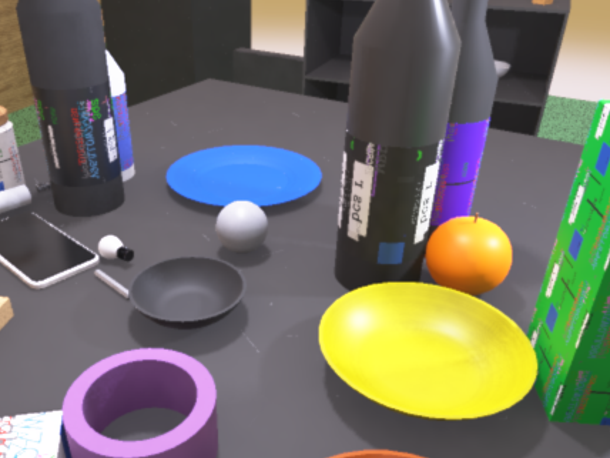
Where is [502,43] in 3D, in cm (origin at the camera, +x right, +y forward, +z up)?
(54.1, 170.4, 50.8)

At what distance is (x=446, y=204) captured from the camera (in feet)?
2.04

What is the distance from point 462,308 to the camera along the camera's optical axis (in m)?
0.53

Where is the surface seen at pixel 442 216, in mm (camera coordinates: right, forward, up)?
(143, 629, 13)

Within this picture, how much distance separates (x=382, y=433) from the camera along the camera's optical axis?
0.43m

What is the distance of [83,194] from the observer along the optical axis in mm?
692

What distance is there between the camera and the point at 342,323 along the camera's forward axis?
510 millimetres

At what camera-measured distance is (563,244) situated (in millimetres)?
447

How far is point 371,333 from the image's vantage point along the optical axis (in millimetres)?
520

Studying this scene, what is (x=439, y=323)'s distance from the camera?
1.746 ft

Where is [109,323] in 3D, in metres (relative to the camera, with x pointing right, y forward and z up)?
(-0.180, 0.525, -0.086)

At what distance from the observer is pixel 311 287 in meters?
0.59

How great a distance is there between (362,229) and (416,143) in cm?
9.3
